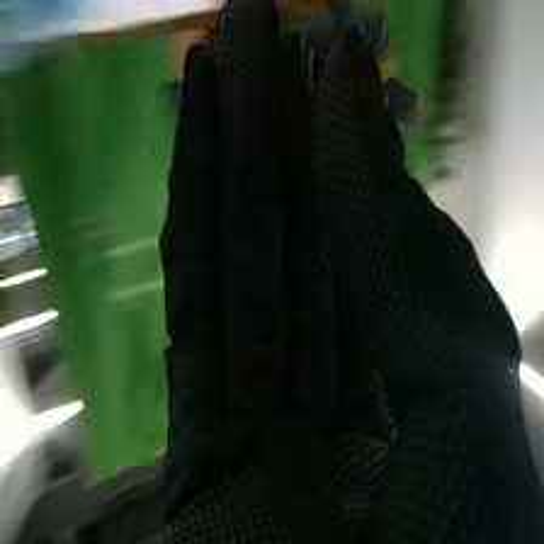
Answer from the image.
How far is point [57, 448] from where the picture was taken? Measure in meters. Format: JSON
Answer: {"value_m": 2.628}
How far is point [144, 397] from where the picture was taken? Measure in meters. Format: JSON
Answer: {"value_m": 1.396}
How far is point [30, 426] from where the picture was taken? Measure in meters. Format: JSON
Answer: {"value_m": 2.607}
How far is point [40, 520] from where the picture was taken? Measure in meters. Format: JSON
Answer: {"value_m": 2.377}
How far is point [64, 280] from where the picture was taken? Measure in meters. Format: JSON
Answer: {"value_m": 1.221}
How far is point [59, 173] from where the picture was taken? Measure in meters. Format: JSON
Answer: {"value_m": 1.168}
